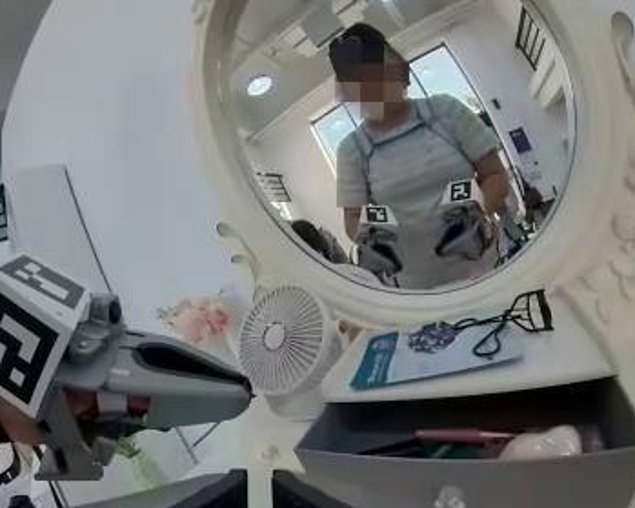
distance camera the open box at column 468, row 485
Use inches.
4.9in
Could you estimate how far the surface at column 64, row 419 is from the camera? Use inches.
3.6in
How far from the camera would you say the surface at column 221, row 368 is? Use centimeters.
19.0cm
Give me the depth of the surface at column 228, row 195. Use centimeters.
44.9cm
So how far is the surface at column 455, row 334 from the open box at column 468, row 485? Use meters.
0.157m
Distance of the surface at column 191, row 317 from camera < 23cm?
no
